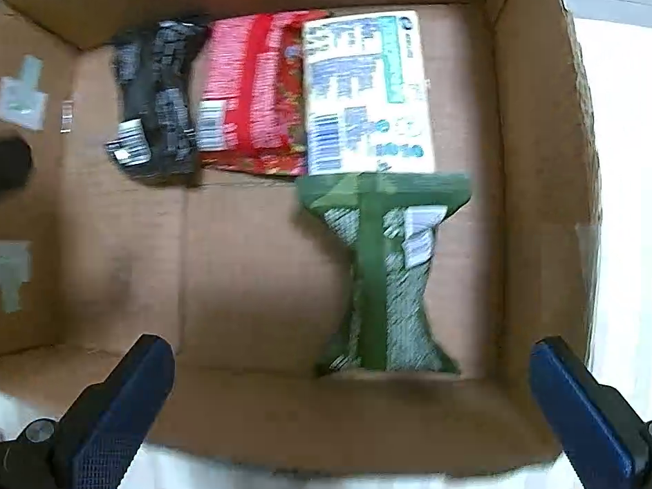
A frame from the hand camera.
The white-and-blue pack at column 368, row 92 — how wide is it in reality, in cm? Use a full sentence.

The real-world width of the white-and-blue pack at column 368, row 92 is close to 6.1 cm.

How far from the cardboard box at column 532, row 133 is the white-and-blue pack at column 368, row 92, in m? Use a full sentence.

The distance separating the white-and-blue pack at column 368, row 92 and the cardboard box at column 532, row 133 is roughly 0.082 m.

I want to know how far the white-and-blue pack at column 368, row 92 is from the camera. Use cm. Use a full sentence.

The white-and-blue pack at column 368, row 92 has a depth from the camera of 20.1 cm.

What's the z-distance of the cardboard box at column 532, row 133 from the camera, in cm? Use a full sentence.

The estimated depth of the cardboard box at column 532, row 133 from the camera is 18.6 cm.

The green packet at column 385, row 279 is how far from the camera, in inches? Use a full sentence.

The range from the camera to the green packet at column 385, row 279 is 7.0 in.

